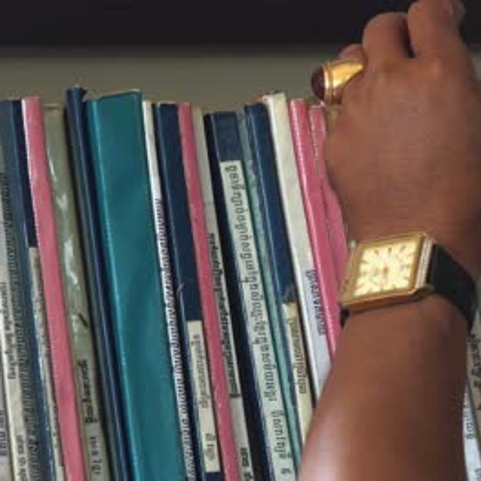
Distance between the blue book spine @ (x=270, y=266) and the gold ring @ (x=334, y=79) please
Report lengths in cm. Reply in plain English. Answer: The blue book spine @ (x=270, y=266) and the gold ring @ (x=334, y=79) sit about 11.5cm from each other.
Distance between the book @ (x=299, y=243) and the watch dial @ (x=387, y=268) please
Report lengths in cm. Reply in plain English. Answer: The book @ (x=299, y=243) and the watch dial @ (x=387, y=268) sit about 11.1cm from each other.
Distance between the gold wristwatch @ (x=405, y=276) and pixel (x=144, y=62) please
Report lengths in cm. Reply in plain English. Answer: The gold wristwatch @ (x=405, y=276) and pixel (x=144, y=62) sit about 45.6cm from each other.
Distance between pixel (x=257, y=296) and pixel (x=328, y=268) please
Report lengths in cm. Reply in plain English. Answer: Pixel (x=257, y=296) and pixel (x=328, y=268) sit about 4.3cm from each other.
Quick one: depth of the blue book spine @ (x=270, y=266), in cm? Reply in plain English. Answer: Measured from the camera, the blue book spine @ (x=270, y=266) is 96.3cm away.
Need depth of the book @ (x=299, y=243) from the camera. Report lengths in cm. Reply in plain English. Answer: The camera is separated from the book @ (x=299, y=243) by 96.2cm.
